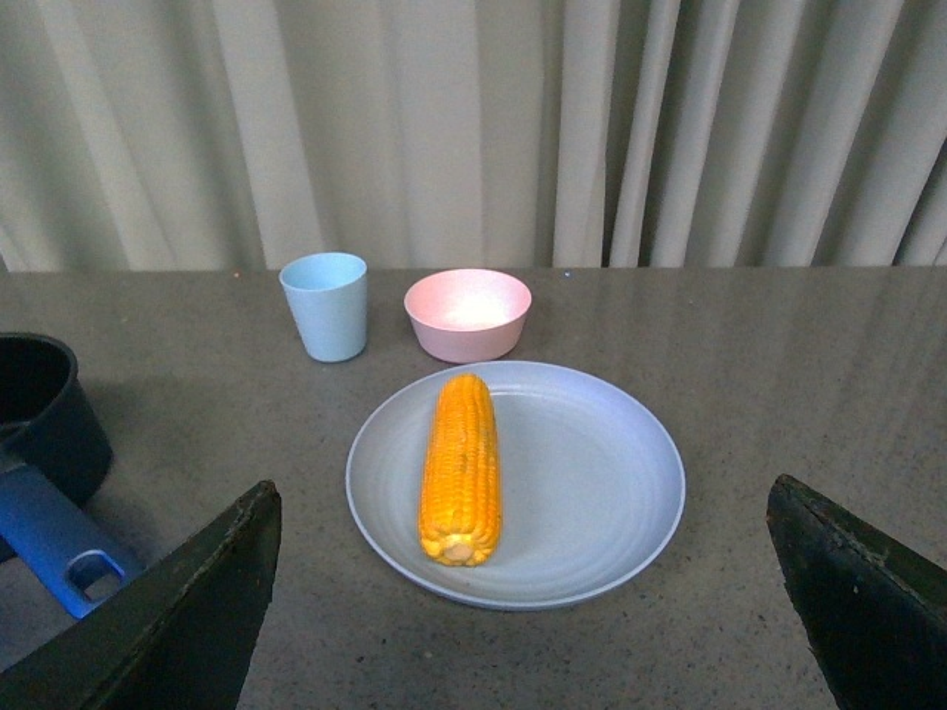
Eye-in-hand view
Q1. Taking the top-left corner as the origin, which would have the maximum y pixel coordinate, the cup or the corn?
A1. the corn

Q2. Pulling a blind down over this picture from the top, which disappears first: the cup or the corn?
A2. the cup

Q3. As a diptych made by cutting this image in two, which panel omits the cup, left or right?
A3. right

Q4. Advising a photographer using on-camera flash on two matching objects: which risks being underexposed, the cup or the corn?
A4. the cup

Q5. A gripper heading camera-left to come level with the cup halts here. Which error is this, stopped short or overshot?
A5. stopped short

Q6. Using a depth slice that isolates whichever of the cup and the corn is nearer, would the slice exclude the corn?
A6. no

